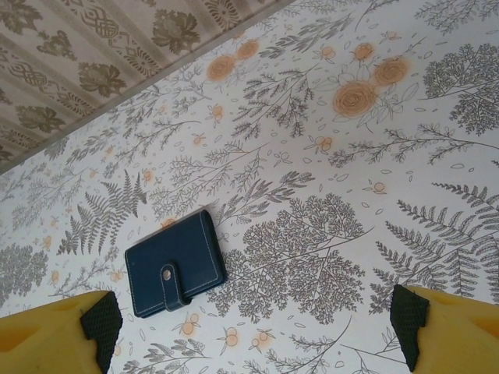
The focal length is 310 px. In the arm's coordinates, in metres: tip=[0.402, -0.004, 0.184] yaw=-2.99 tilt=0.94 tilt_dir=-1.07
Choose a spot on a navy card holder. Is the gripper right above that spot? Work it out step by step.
Navy card holder: pixel (175, 265)
Where the gripper would land: (348, 313)
Gap right in the image ~ -0.155 m
Gap up in the image ~ 0.048 m
Image right, in the arm's axes = (cos(yaw), sin(yaw)) = (cos(-2.99), sin(-2.99)) = (-0.989, -0.151)
Image up, in the arm's axes = (-sin(yaw), cos(yaw)) = (0.151, -0.989)
Move = gap right * image right + gap up * image up = -0.155 * (-0.989, -0.151) + 0.048 * (0.151, -0.989) = (0.161, -0.024) m
Goal = tip + move = (0.402, -0.004) + (0.161, -0.024) = (0.563, -0.028) m
Length of the move = sqrt(0.161**2 + (-0.024)**2) = 0.163 m
Lined up (within 0.02 m)? 0.163 >= 0.02, so no
